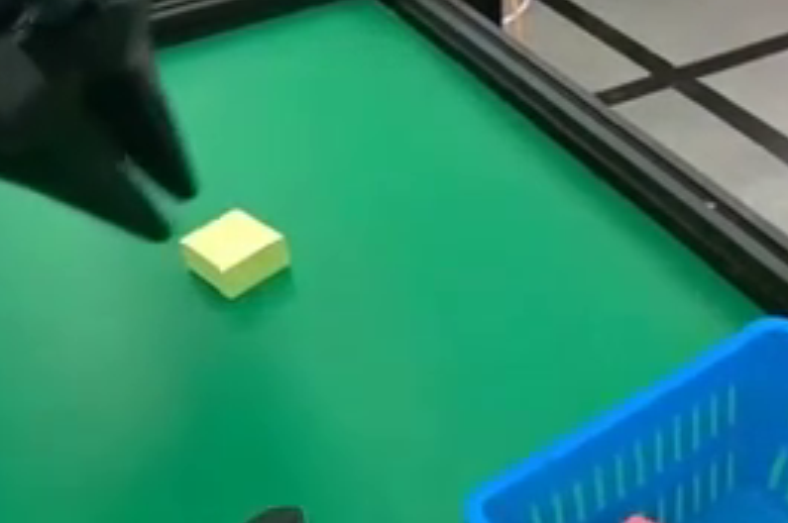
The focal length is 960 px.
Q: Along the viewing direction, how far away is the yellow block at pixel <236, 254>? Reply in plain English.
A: In this image, the depth of the yellow block at pixel <236, 254> is roughly 37.0cm.
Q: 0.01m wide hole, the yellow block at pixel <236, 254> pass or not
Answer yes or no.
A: No.
